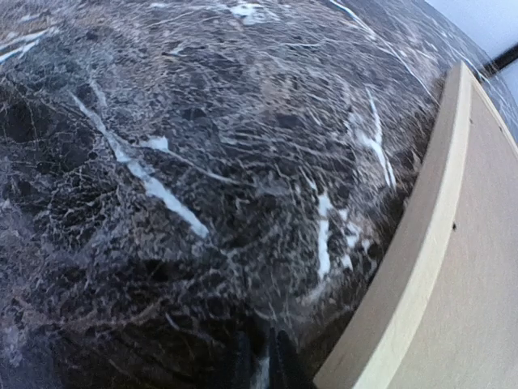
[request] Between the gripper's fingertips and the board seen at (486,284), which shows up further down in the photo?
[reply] the gripper's fingertips
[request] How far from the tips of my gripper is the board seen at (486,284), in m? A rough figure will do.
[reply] about 0.17 m
